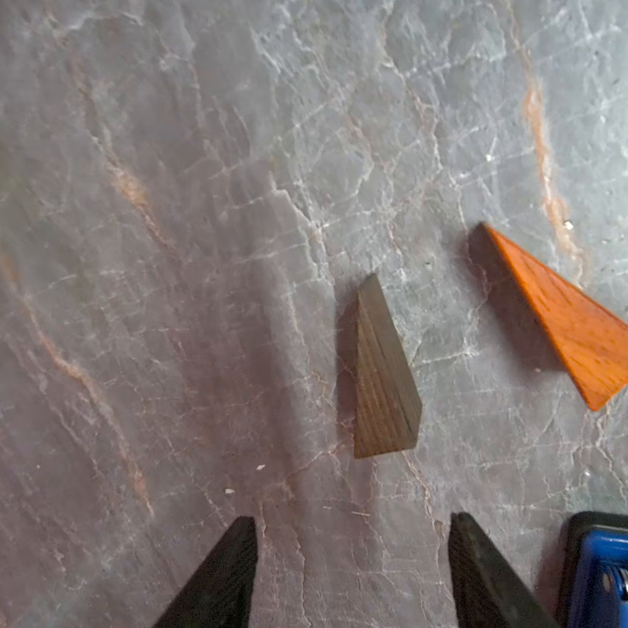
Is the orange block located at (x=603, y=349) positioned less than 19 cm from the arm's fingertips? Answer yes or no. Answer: Yes
